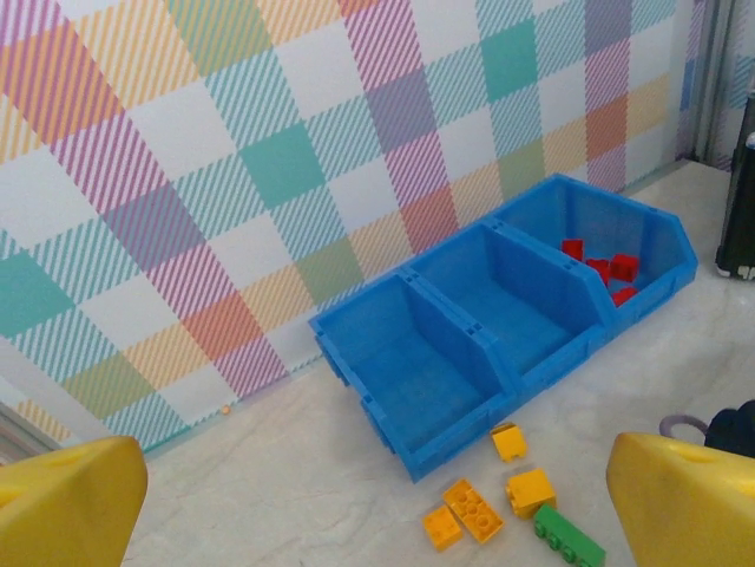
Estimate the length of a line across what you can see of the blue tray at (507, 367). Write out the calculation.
Real span ≈ 24.8 cm
Edges: (462, 231), (563, 377)
Span in the image = √((563 − 462)² + (377 − 231)²) = 178 px
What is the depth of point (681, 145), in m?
0.876
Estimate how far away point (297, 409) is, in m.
0.677
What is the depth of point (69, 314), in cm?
57.2
